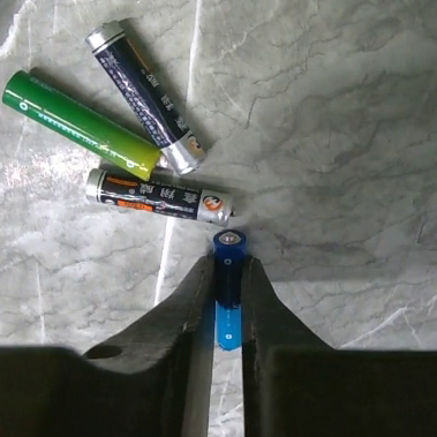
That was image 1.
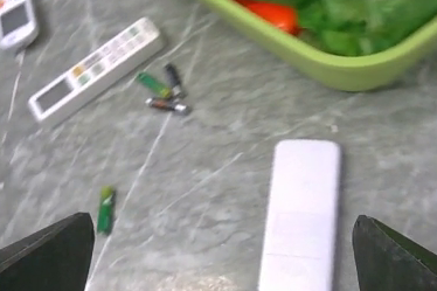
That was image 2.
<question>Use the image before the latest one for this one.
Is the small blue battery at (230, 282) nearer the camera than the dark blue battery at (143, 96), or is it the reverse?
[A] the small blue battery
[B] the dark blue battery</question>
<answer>B</answer>
